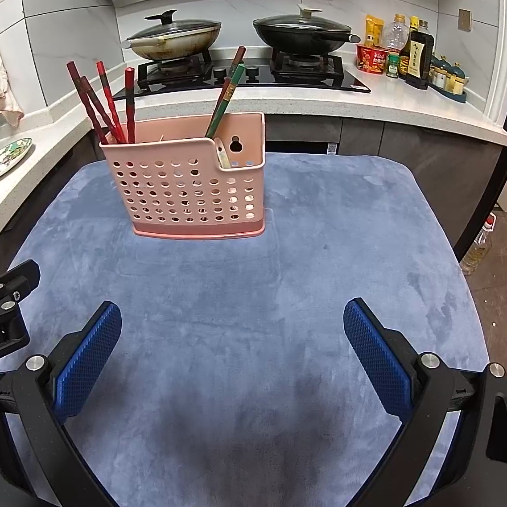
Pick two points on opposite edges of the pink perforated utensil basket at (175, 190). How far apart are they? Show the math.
Physical span ≈ 15.7 cm
Opposite edges: (181, 116), (188, 239)
Apparent span = √((188 − 181)² + (239 − 116)²) = 123 px
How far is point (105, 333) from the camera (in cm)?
9.8
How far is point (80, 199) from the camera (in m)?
0.447
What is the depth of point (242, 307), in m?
0.287
